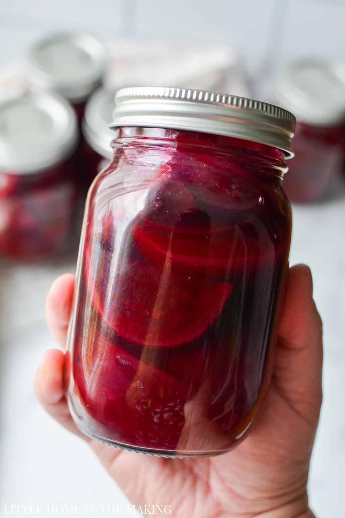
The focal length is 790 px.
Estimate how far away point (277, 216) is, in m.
0.316
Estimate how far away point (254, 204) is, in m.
0.306
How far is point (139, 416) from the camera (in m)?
0.315
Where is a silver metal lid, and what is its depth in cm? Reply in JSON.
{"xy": [205, 114], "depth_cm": 30.2}
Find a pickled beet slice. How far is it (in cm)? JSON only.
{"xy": [155, 302], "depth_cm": 30.3}
